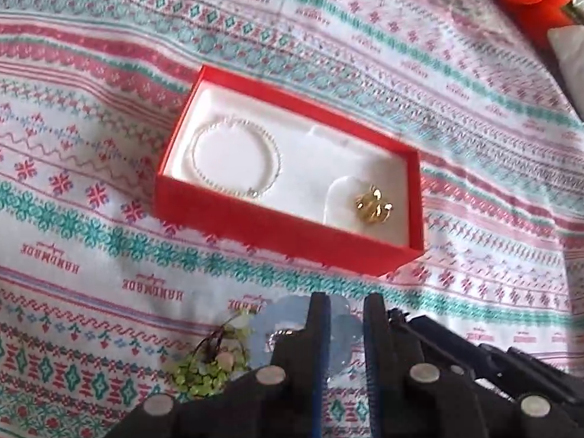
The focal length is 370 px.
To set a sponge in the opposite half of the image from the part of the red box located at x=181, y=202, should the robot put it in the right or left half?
Right
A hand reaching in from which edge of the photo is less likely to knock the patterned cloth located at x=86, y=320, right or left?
Right
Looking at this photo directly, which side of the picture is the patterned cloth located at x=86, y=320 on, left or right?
Left
